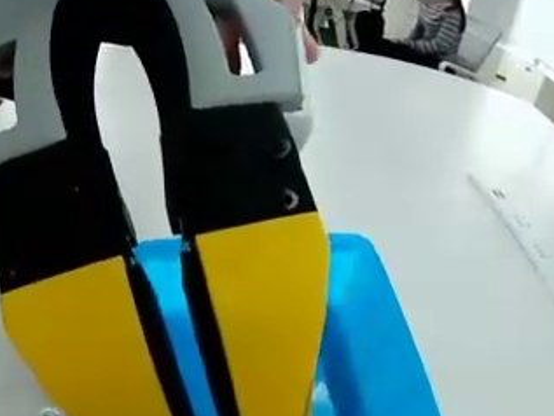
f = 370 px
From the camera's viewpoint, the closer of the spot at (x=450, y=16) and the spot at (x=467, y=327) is the spot at (x=467, y=327).
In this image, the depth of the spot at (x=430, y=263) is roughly 26.4 centimetres.
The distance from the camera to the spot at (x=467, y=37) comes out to 182.6 centimetres.
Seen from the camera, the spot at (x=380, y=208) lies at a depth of 30.6 centimetres.
